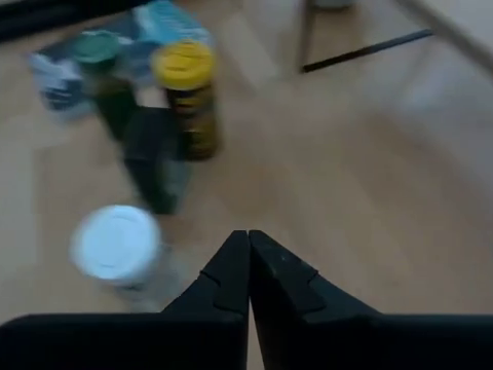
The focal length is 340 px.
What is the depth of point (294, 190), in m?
0.321
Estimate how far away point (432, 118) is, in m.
0.359
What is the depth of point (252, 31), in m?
0.460
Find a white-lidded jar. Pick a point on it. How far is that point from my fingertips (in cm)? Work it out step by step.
Where the fingertips would meet: pixel (249, 243), depth: about 10.9 cm
White-lidded jar: pixel (116, 245), depth: about 18.5 cm
Forward = object depth - fingertip depth = 18.5 - 10.9 = 7.6 cm
Right of the fingertips: about -6.6 cm
Down from the fingertips: about 1.4 cm
Distance = sqrt(forward^2 + right^2 + down^2) = sqrt(7.6^2 + (-6.6)^2 + 1.4^2) = 10.2 cm
